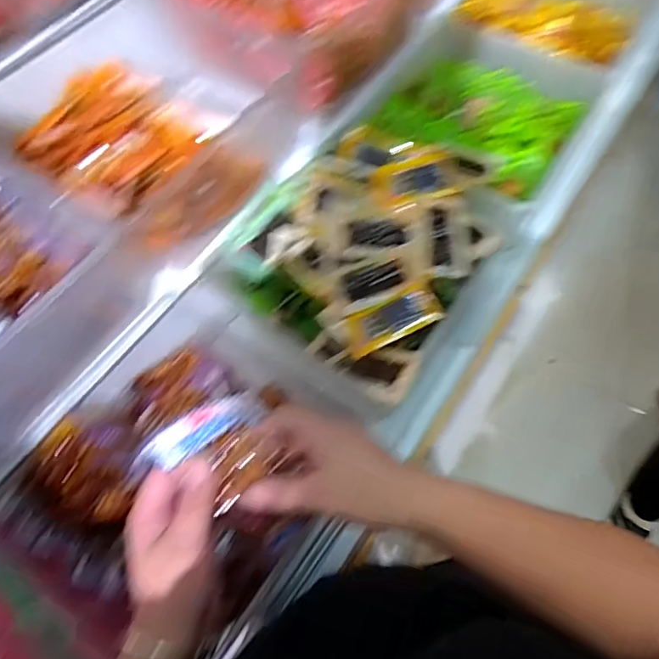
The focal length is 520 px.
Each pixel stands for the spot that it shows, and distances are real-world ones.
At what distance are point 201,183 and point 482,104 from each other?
0.47 metres

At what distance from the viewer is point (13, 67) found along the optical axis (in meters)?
0.65

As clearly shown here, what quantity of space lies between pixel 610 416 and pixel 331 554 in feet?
3.19

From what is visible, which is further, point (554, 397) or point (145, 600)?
point (554, 397)

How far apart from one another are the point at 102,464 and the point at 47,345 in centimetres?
14.1

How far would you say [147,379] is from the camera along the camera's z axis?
66.7 centimetres

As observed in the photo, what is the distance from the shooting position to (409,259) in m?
0.61

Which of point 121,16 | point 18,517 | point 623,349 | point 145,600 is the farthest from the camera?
point 623,349

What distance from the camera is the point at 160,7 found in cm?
75.0

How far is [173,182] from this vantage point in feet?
1.98

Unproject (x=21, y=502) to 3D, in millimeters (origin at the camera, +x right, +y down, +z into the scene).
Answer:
(-296, 168, 554)

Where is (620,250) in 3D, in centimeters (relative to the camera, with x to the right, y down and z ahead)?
(75.6, -20.6, 126.0)

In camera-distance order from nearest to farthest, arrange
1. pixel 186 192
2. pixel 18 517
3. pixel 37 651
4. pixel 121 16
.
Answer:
pixel 37 651 → pixel 18 517 → pixel 186 192 → pixel 121 16

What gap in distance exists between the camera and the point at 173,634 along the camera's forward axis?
323 mm

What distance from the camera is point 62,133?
0.65m

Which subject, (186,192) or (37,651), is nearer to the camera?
(37,651)

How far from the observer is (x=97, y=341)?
0.60 meters

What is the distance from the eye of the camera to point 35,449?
59.2 cm

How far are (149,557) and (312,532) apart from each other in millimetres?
323

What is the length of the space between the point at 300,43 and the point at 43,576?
0.67 metres

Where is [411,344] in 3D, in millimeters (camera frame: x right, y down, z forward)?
(99, 17, 604)

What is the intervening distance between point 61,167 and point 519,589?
2.120 ft

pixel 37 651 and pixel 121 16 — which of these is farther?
pixel 121 16
